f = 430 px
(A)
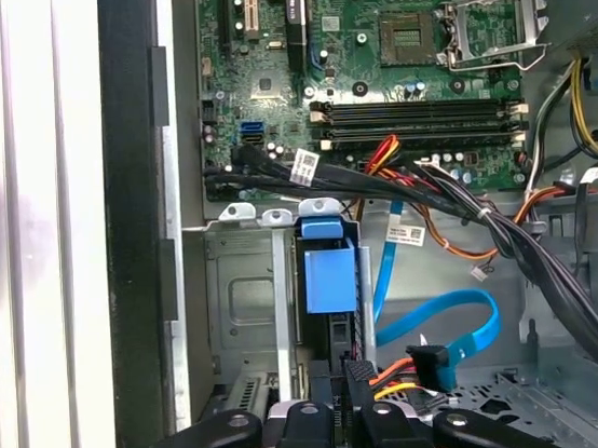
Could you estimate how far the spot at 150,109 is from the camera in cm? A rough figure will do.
16
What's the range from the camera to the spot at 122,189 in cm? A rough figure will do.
16
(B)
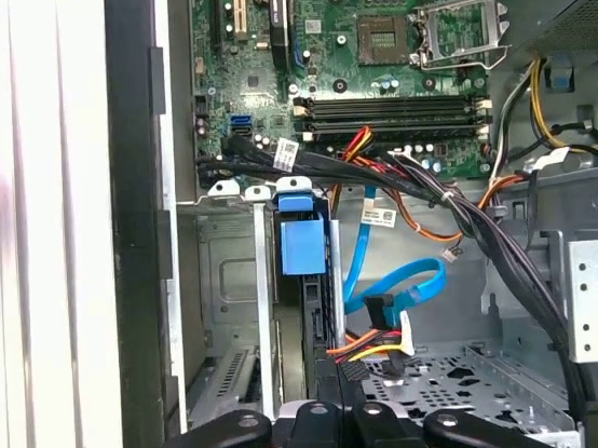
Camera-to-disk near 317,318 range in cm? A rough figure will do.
22
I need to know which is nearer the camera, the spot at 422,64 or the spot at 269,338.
spot at 269,338
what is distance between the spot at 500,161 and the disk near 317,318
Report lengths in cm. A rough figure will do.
23
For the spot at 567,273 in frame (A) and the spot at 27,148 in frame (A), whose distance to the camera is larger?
spot at 27,148 in frame (A)
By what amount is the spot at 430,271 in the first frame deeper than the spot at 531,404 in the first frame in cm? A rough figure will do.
5
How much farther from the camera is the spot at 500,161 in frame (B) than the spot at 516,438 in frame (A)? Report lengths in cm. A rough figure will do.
25
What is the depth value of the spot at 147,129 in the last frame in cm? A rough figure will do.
19
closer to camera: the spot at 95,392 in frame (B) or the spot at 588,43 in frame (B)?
spot at 588,43 in frame (B)
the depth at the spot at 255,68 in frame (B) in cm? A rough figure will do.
35
